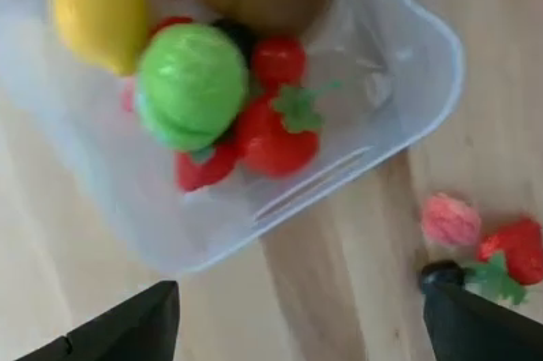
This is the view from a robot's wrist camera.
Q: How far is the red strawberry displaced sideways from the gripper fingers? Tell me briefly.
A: 4.0 inches right, approximately.
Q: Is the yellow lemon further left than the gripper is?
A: yes
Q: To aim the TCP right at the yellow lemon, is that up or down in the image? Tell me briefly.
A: Up, in the image.
